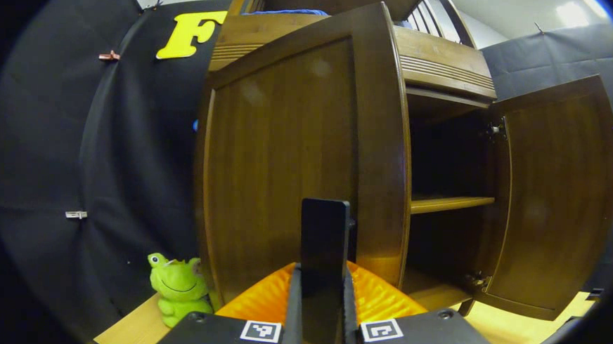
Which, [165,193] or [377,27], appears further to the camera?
[165,193]

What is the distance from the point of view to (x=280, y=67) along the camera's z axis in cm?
19.1

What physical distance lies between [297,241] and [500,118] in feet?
1.491

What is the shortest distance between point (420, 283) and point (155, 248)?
0.897 m

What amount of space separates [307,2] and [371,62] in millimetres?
776

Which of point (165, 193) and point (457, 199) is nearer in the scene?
point (457, 199)

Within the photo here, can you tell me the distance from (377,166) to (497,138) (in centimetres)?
39.6

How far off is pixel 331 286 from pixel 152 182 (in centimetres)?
79.4

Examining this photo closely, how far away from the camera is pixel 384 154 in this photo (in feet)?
0.425

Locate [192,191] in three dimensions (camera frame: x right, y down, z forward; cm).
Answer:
(-39.5, 8.0, 70.6)

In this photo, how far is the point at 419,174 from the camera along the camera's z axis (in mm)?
660

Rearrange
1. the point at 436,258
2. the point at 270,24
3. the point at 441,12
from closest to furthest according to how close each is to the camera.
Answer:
1. the point at 270,24
2. the point at 436,258
3. the point at 441,12

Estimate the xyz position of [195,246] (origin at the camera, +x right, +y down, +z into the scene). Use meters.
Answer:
(-0.405, 0.309, 0.708)

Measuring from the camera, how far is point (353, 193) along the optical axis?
0.467ft

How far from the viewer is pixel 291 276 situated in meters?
0.117

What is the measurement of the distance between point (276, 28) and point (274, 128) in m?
0.268

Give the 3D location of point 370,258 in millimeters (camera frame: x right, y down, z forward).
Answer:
(41, 65, 133)

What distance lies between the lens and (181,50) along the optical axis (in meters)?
0.662

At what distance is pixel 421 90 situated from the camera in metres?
0.332

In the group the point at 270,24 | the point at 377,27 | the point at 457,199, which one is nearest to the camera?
the point at 377,27

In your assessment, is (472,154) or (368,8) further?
(472,154)

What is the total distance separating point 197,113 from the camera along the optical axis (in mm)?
697

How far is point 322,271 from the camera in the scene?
11.3 centimetres
